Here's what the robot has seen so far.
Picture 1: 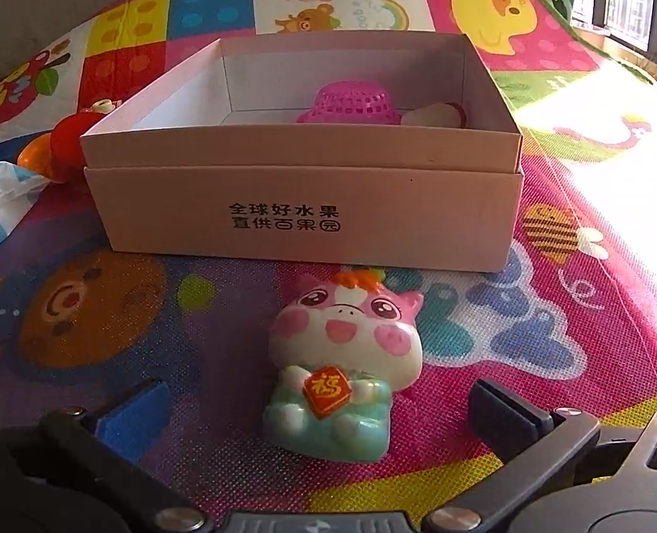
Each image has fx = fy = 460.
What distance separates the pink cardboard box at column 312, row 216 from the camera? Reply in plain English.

7.8 inches.

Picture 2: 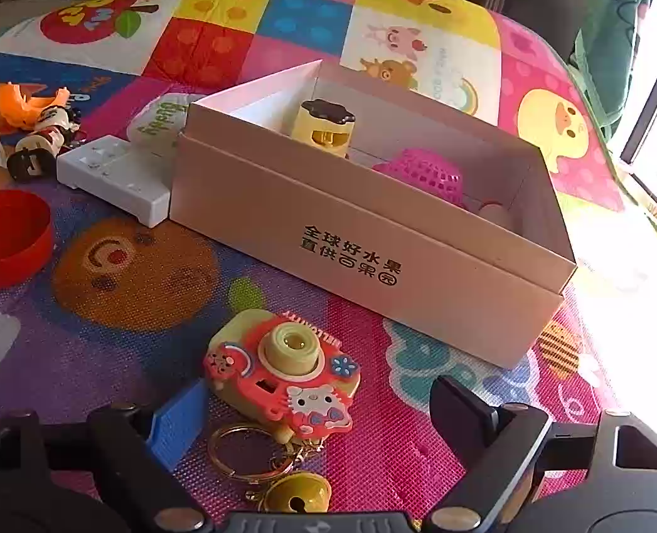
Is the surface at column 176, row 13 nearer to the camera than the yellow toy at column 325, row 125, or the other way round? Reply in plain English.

The yellow toy at column 325, row 125 sits closer.

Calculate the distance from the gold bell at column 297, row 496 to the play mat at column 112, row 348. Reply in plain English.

Looks like 3.8 inches.

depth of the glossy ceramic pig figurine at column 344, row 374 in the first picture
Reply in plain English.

It's roughly 5.1 inches from the lens.

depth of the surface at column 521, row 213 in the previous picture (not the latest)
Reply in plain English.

9.4 inches, roughly.

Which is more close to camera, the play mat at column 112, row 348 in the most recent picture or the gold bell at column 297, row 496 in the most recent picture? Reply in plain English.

The closer one is the gold bell.

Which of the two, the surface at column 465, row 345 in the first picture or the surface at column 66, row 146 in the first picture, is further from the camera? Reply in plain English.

I'd go with the surface at column 66, row 146 in the first picture.

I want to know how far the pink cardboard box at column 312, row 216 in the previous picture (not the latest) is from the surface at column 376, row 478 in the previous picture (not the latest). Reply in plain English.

Straight line: 4.4 inches.

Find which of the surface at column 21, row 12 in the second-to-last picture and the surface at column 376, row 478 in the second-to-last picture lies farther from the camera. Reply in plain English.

The surface at column 21, row 12 in the second-to-last picture is further away.

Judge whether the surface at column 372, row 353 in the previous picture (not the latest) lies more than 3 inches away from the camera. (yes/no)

Yes

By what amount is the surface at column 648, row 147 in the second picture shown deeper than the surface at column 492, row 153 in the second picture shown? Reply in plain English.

Depth difference is 86.5 inches.

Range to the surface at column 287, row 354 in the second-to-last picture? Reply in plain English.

5.4 inches from the camera.

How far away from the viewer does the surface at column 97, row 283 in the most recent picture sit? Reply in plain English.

Depth: 7.6 inches.

